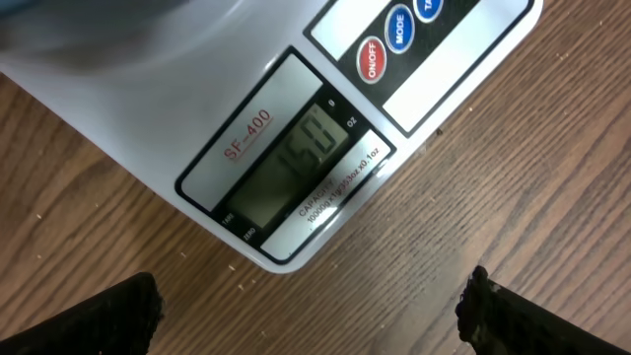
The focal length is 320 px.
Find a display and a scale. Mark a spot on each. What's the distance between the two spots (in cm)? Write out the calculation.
Display: at (292, 166), depth ≈ 12.3 cm
Scale: at (263, 104), depth ≈ 11.4 cm
Gap in the image plane ≈ 2.4 cm
Depth gap = 12.3 - 11.4 = 0.9 cm
Straight-line distance = √(gap in the image plane² + depth gap²) = √(2.4² + 0.9²) = 2.6 cm
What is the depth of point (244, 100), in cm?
11.3
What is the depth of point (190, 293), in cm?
15.2
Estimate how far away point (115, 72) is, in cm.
10.6
